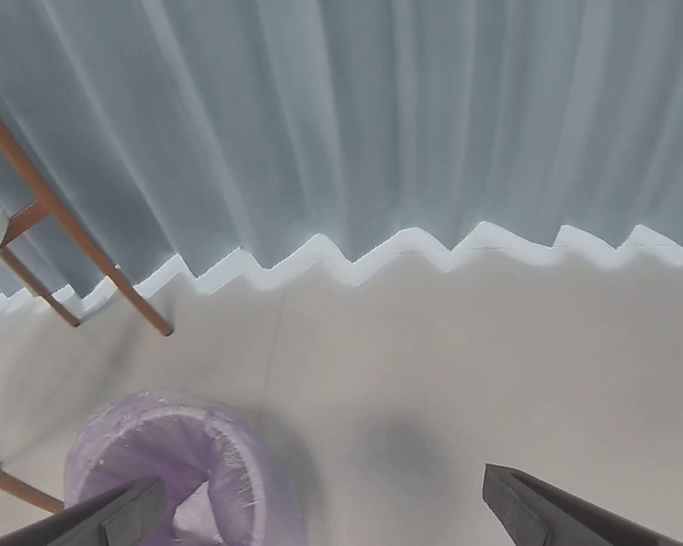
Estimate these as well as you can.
Which has more distance from the camera: the spot at pixel <377, 532> or the spot at pixel <87, 291>?
Answer:
The spot at pixel <87, 291>.
Would you say the spot at pixel <112, 381> lies more than 100 cm from where the camera is? True or false?
Answer:
False.
I want to know how far the spot at pixel <284, 32> is from the camera.
Answer:
Roughly 49.1 cm.
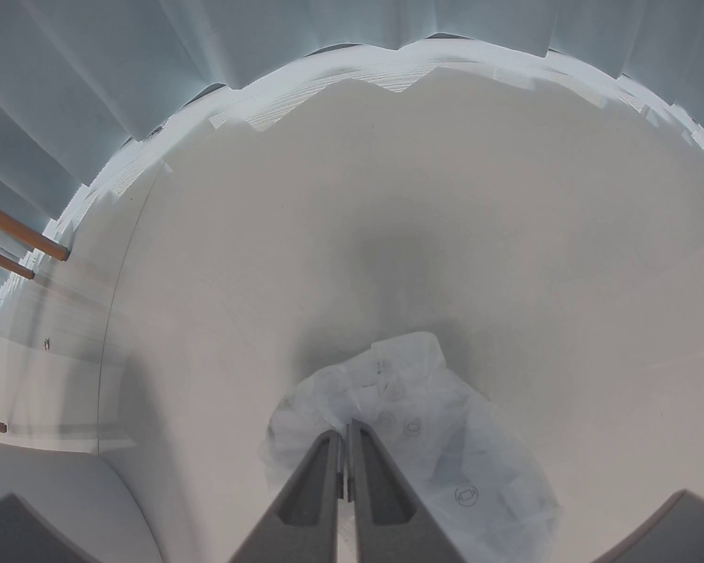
Which has more distance from the camera: the spot at pixel <223, 188> or the spot at pixel <376, 295>?
Answer:
The spot at pixel <223, 188>.
Would you say the spot at pixel <167, 354> lies more than 10 cm from where the camera is? True or false?
Answer:
True.
I want to know how far the spot at pixel <509, 187> is from the camera.
Answer:
Roughly 17.1 cm.
